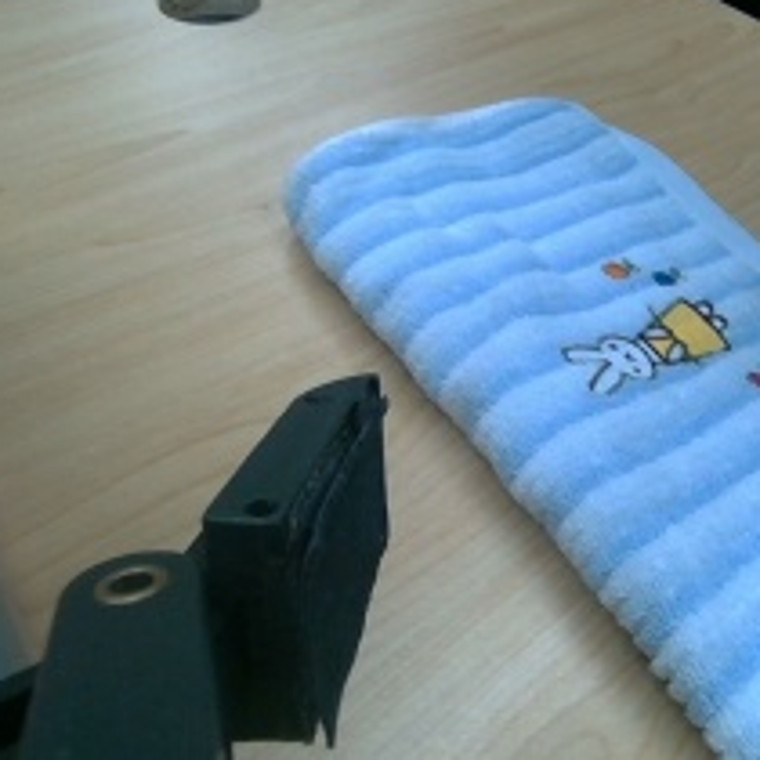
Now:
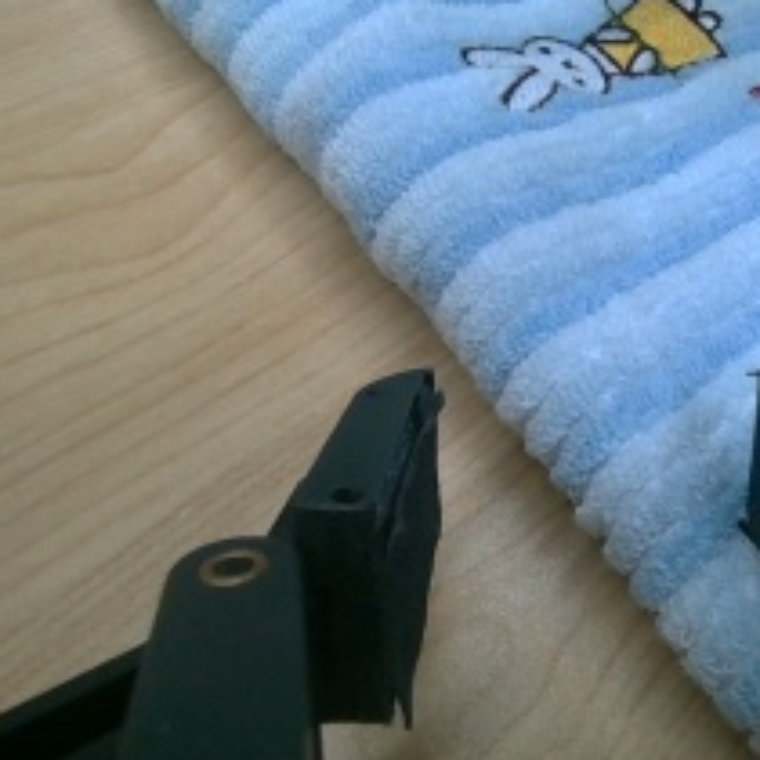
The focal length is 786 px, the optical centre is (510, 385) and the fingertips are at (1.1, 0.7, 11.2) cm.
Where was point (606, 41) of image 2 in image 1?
[651, 338]
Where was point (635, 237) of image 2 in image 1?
[680, 484]
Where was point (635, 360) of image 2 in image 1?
[686, 566]
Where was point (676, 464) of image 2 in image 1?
[714, 631]
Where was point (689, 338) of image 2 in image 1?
[718, 551]
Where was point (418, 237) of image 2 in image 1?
[546, 482]
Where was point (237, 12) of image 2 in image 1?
[412, 316]
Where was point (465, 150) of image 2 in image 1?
[571, 424]
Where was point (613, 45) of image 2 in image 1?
[656, 340]
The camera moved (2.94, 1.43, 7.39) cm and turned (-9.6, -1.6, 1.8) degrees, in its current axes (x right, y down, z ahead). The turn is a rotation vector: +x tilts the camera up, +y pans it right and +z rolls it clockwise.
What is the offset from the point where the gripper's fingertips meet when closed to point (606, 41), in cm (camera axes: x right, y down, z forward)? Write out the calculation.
In image 1: (651, 338)
Lens distortion: small
Corrected for the turn = (651, 338) rotated by (9.6, 1.6, -1.8) degrees = (674, 198)
Shift in y = 198 − 41 = 157 px
Pixels from centre = 198 − 385 = -187 px
Depth = (focal length × move down − pixels from centre × move ahead) ÷ shift = (786 × 1.43 − (-187) × 7.39) ÷ 157 = (1123.98 − (-1381.93)) ÷ 157 = 2505.91 ÷ 157 = 16.0 cm
Right of the camera = (x − centre x) × depth ÷ focal length = (606 − 510) × 16.0 ÷ 786 = 2.0 cm
Down from the camera = (y − centre y) × depth ÷ focal length = (41 − 385) × 16.0 ÷ 786 = -7.0 cm
Offset = (right, down, depth) − fingertips = (2.0, -7.0, 16.0) − (1.1, 0.7, 11.2) = (0.9, -7.7, 4.8) cm
Between the fingers? no
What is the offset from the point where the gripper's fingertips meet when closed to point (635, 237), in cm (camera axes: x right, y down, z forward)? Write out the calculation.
In image 1: (680, 484)
Lens distortion: small
Corrected for the turn = (680, 484) rotated by (9.6, 1.6, -1.8) degrees = (703, 346)
Shift in y = 346 − 237 = 109 px
Pixels from centre = 346 − 385 = -39 px
Depth = (focal length × move down − pixels from centre × move ahead) ÷ shift = (786 × 1.43 − (-39) × 7.39) ÷ 109 = (1123.98 − (-288.21)) ÷ 109 = 1412.19 ÷ 109 = 13.0 cm
Right of the camera = (x − centre x) × depth ÷ focal length = (635 − 510) × 13.0 ÷ 786 = 2.1 cm
Down from the camera = (y − centre y) × depth ÷ focal length = (237 − 385) × 13.0 ÷ 786 = -2.4 cm
Offset = (right, down, depth) − fingertips = (2.1, -2.4, 13.0) − (1.1, 0.7, 11.2) = (1.0, -3.1, 1.8) cm
Between the fingers? no
